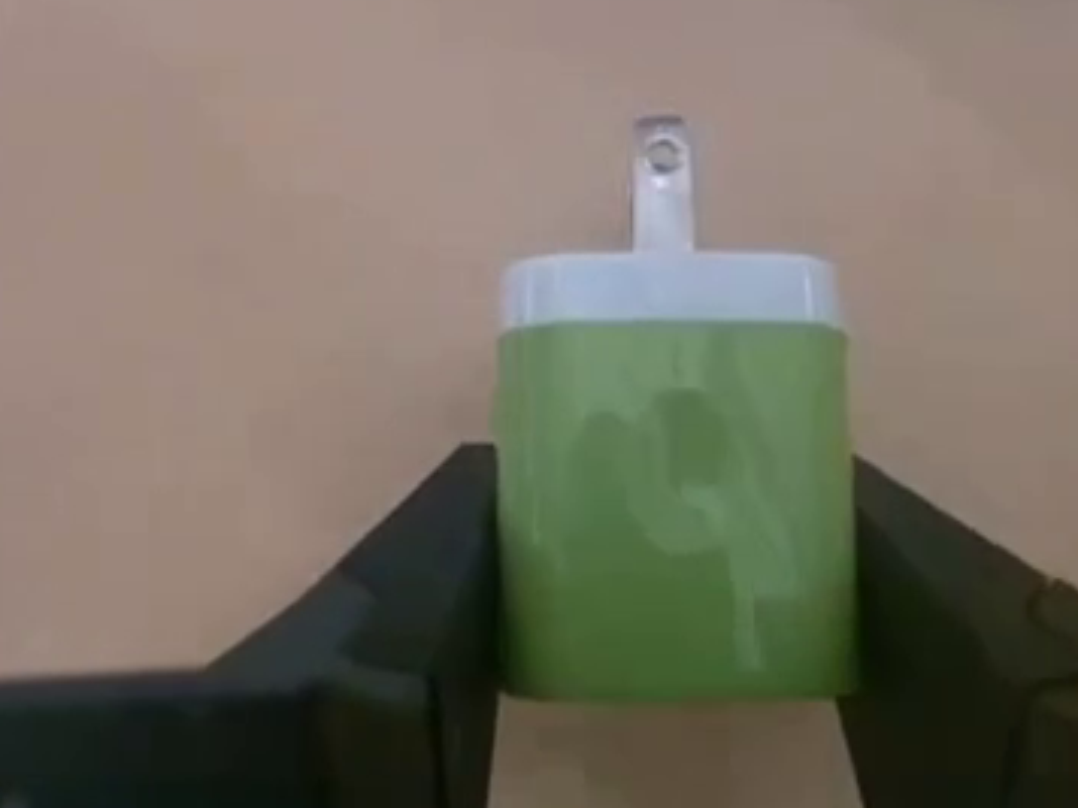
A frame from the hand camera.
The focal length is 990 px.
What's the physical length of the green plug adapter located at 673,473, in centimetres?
5.7cm
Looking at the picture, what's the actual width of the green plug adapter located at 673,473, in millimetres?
31mm
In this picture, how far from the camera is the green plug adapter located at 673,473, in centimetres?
8.4cm
